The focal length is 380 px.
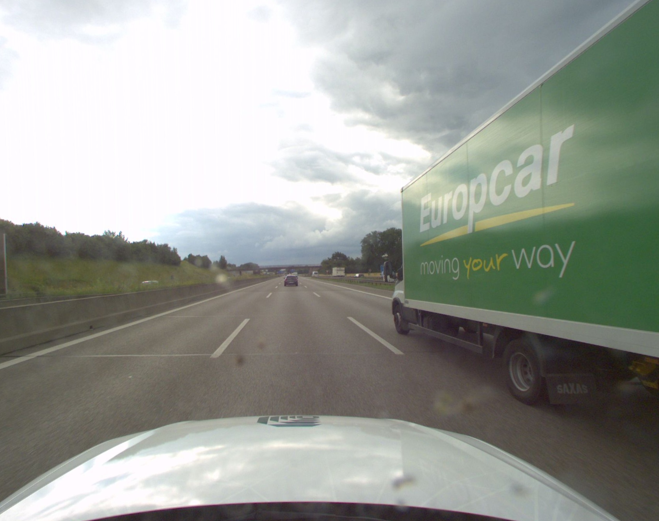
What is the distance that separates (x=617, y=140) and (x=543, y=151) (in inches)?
32.4

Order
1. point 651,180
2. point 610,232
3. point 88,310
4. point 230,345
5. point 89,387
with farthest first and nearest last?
point 88,310 → point 230,345 → point 89,387 → point 610,232 → point 651,180

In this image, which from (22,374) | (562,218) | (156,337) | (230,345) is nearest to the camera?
(562,218)

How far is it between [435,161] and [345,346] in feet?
12.6

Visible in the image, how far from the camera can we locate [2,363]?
6.09 metres

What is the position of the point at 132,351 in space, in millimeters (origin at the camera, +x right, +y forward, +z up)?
(-4038, 7201, -1823)

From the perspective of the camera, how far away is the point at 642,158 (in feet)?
9.77

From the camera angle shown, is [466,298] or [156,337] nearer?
[466,298]

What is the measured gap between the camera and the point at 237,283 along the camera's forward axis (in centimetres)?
4180

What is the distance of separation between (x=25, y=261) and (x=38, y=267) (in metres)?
2.06

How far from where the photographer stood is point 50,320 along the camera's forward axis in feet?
27.6

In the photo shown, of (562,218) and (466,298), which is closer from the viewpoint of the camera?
(562,218)

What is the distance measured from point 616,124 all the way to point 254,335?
7846 millimetres

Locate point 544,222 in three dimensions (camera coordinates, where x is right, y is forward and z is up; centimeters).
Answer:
(203, 395, 35)

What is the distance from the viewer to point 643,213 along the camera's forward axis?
2.96 m

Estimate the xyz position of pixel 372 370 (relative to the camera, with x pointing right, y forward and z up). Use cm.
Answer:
(62, 595, -169)

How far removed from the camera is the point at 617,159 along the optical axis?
3.18m

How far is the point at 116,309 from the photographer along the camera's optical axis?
1180 cm

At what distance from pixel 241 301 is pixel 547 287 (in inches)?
718

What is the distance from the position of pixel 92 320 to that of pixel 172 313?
15.2 feet

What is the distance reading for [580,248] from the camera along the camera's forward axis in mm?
3494

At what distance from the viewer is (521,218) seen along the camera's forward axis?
4.33m

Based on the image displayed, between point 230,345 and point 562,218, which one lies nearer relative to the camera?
point 562,218
